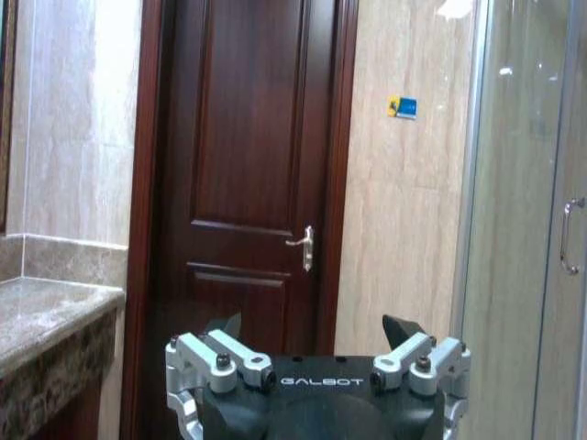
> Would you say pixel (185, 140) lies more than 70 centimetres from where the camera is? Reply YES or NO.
YES.
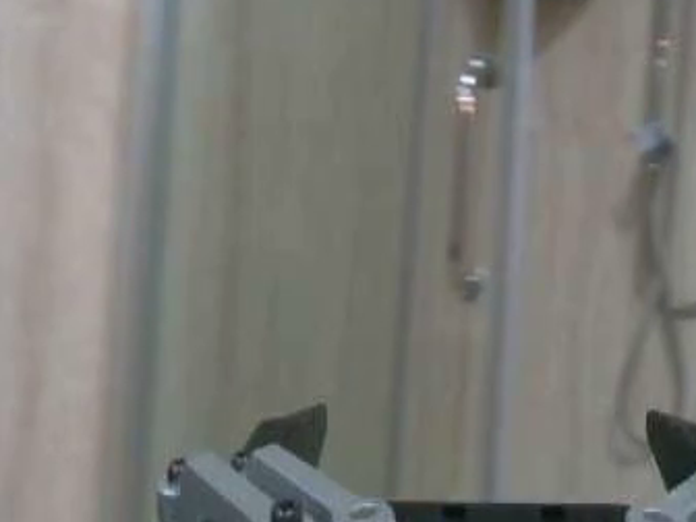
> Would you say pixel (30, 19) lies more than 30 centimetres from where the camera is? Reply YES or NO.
YES.
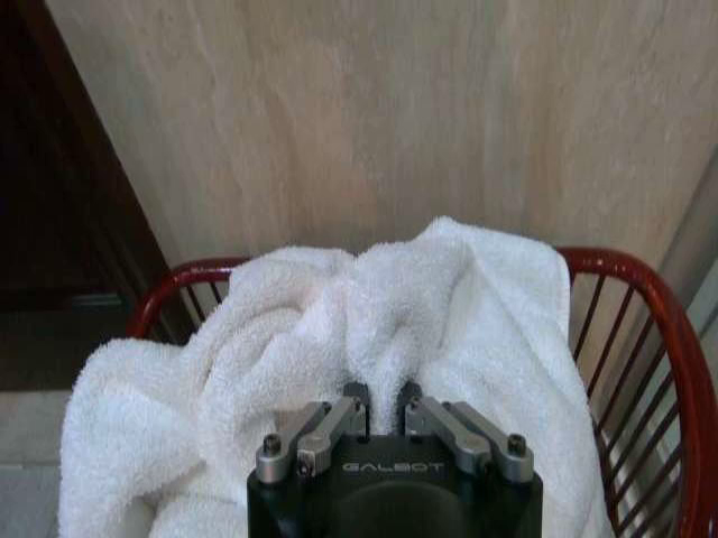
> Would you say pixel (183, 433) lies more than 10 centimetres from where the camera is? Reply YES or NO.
YES.
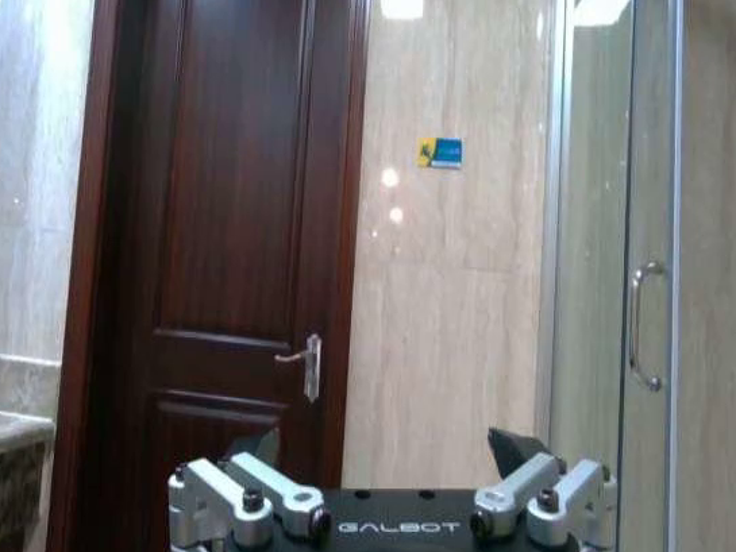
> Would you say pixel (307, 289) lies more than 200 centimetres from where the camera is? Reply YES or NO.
NO.
